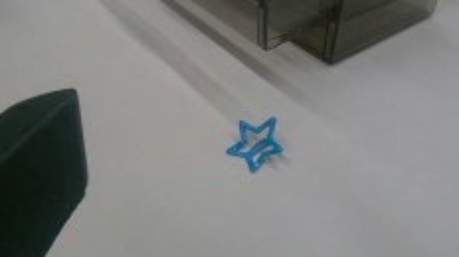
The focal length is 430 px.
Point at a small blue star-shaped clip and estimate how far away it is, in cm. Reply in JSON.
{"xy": [258, 149], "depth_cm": 23.4}
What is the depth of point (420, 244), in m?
0.19
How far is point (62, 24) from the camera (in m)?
0.34
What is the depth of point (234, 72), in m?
0.29
